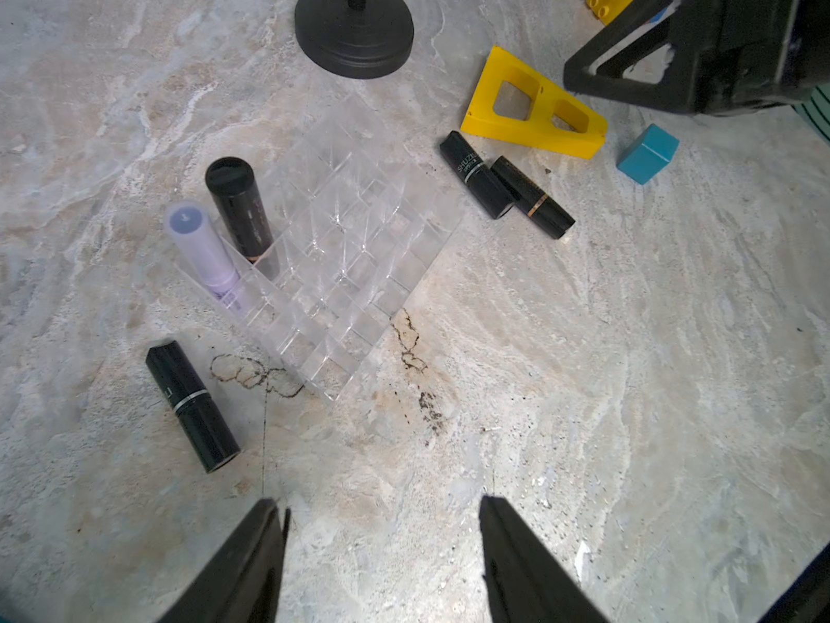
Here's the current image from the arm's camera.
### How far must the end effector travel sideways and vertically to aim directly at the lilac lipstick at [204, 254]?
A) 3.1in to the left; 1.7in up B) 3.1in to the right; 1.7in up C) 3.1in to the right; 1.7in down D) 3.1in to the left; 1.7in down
A

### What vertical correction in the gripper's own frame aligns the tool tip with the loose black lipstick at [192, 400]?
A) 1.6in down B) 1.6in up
A

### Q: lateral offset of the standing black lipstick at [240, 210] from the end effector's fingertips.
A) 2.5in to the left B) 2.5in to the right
A

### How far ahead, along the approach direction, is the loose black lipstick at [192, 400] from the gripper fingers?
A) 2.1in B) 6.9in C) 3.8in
C

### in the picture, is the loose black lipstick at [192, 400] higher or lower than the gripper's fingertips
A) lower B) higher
B

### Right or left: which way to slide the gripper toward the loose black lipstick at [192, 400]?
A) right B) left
B

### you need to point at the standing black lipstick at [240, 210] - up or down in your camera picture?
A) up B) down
A

